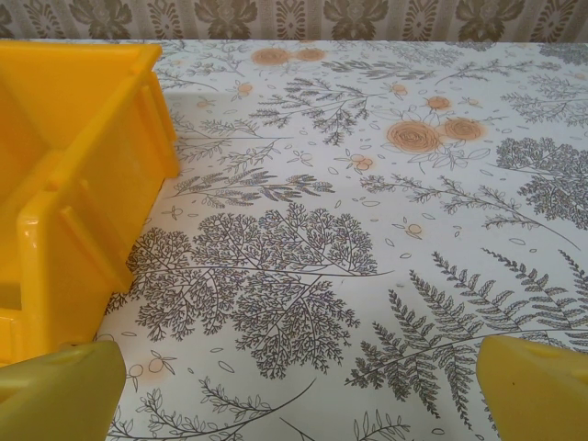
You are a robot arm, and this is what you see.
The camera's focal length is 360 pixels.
In the comparison between the surface at (417,98) and the surface at (281,303), the closer to the camera is the surface at (281,303).
The estimated depth of the surface at (358,417) from the camera is 151 millimetres.
Of the two, the surface at (313,43) and the surface at (481,194), the farther is the surface at (313,43).
The distance from the surface at (281,303) to the surface at (313,43) is 308 millimetres.
In this image, the depth of the surface at (528,332) is roughly 173 millimetres.
